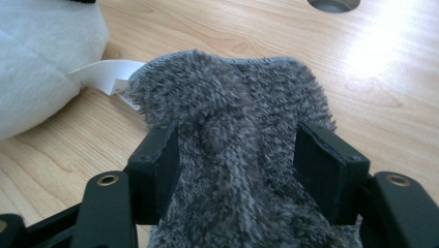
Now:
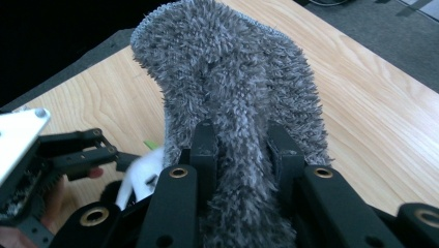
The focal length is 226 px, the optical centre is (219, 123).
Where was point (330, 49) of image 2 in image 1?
out of view
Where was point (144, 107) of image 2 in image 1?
out of view
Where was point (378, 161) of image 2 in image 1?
out of view
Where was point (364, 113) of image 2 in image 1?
out of view
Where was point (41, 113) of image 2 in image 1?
out of view
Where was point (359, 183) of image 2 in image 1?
out of view
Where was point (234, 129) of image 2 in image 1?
moved
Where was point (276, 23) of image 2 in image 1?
out of view
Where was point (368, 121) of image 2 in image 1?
out of view
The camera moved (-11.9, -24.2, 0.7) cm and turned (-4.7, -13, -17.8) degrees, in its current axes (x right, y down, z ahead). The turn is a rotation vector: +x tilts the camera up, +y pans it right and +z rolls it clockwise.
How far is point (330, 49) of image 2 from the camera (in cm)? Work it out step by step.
Match in image 1: out of view, so can't triangulate
Depth by eye: about 32.1 cm
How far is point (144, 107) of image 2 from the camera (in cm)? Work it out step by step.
Match in image 1: out of view, so can't triangulate
Depth by eye: about 31.4 cm
